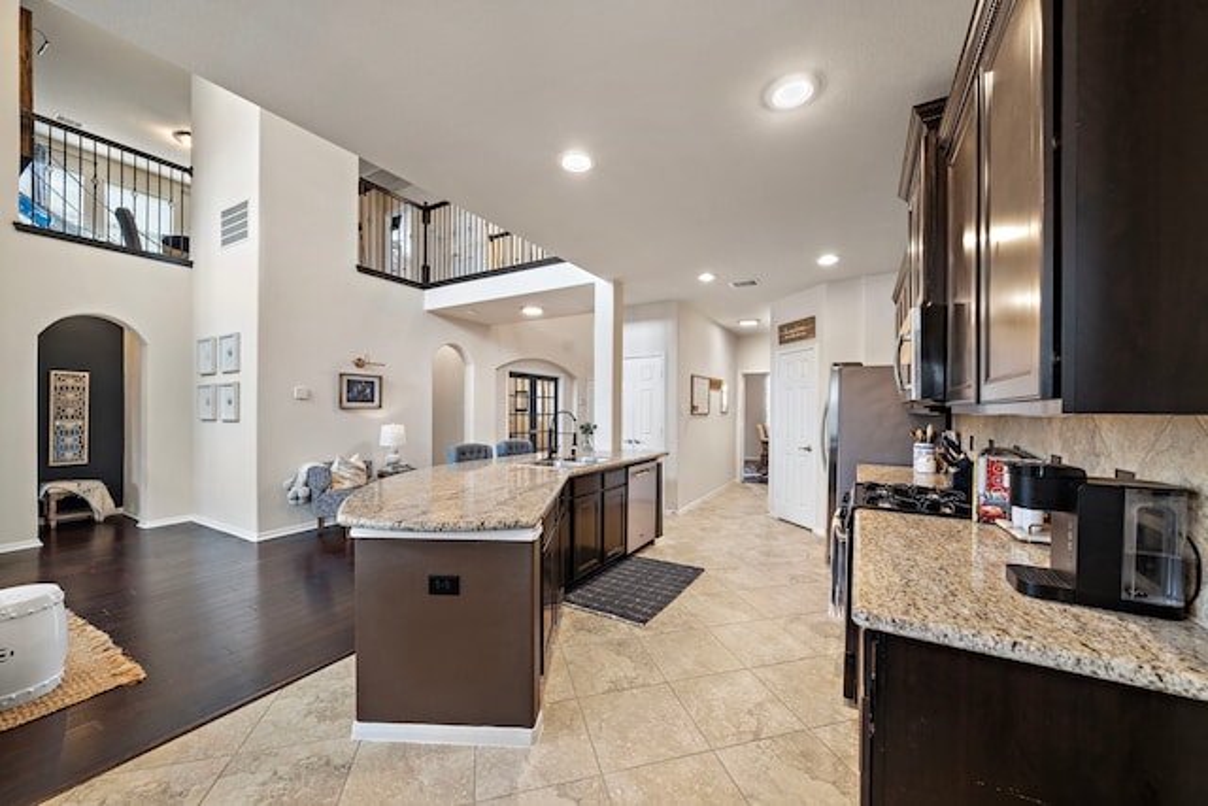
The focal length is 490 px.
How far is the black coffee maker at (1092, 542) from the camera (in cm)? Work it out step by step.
Edge pixels: (1005, 566), (1198, 595)
Actual size ≈ 40.0 cm
Size in the image = √((1198 - 1005)² + (595 - 566)²) = 195 px
Distance from the camera = focal length · actual size / size in the image = 490 · 40.0 / 195 = 100.5 cm
